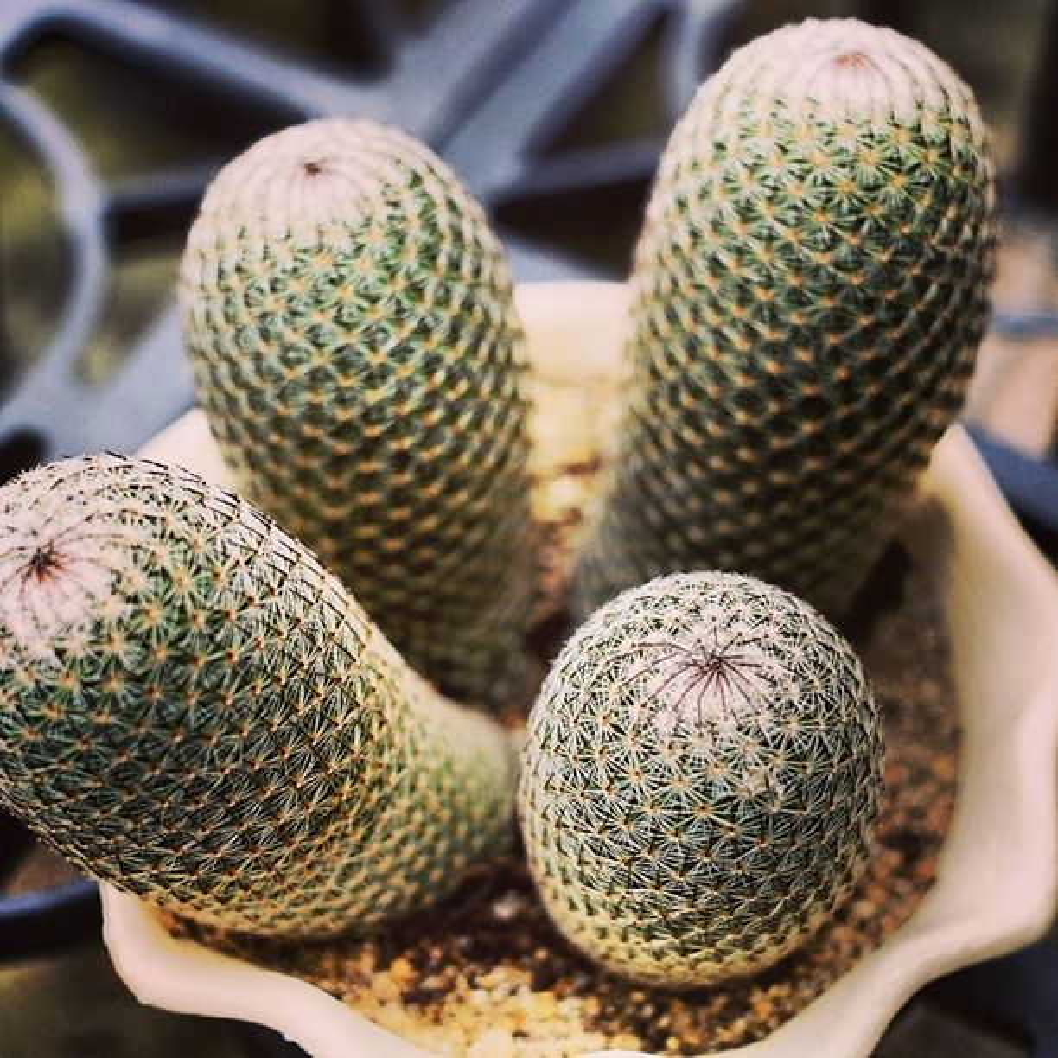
[request] Checking: how far is the cactus crown at <797, 315> from my camera right now, in millimetres? Answer in JSON.
[reply] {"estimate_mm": 268}
[request] Give me the depth of point <687, 291>. Give it in millimetres. Answer in JSON.
[reply] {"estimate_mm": 276}
[request] Looking at this photo, what's the depth of point <337, 360>, in millimetres? Answer in JSON.
[reply] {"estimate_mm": 271}
[request] Give the depth of point <692, 865> relative to the camera. Give it in millimetres. Answer in JSON.
[reply] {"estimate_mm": 248}
[request] What's the spatial distance between the cactus crown at <797, 315> and point <337, 360>, in millimetres? Answer in JSON.
[reply] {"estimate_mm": 56}
